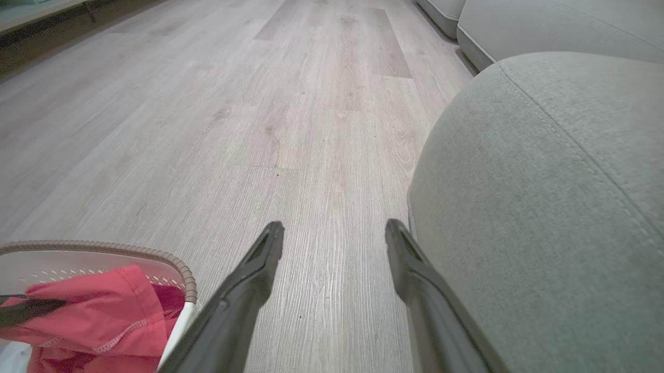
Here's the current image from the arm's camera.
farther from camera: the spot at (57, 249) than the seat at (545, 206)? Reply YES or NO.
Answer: YES
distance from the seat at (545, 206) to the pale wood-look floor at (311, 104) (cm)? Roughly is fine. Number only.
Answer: 79
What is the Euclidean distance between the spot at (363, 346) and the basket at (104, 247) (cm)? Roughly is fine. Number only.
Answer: 37
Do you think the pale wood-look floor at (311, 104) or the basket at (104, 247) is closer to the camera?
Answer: basket
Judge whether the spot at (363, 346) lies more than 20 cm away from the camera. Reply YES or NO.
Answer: YES
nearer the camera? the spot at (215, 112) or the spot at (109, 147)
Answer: spot at (109, 147)
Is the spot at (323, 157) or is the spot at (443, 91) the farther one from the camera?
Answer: spot at (443, 91)
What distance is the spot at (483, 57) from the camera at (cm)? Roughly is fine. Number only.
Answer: 104
